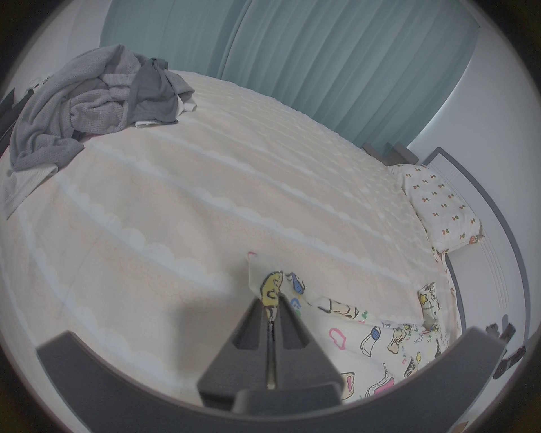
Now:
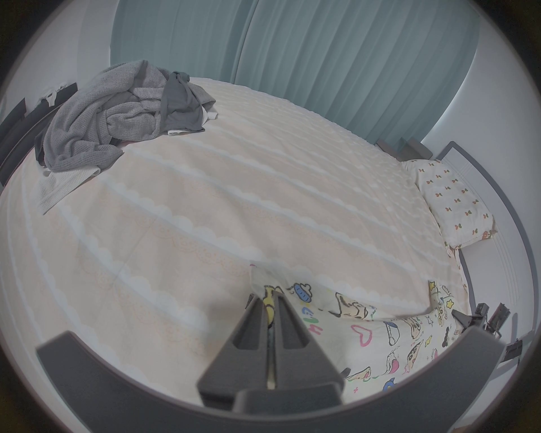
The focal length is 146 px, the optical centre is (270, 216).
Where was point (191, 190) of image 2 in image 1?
[149, 194]
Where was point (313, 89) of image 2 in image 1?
[301, 89]
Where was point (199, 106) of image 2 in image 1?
[175, 96]
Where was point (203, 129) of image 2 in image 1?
[176, 121]
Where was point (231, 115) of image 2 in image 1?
[211, 107]
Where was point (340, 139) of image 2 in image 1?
[328, 140]
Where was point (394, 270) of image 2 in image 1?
[389, 285]
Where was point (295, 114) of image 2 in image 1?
[282, 112]
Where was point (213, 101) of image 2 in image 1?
[191, 91]
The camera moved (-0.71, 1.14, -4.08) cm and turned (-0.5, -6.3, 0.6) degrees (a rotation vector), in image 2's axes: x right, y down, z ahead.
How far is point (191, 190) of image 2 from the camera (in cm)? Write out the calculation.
In image 1: (149, 194)
Lens distortion: too large to triangulate
Depth by eye ~ 17.5 cm
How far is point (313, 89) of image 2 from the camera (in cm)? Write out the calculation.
In image 1: (301, 89)
Lens distortion: too large to triangulate
Depth by eye ~ 82.9 cm
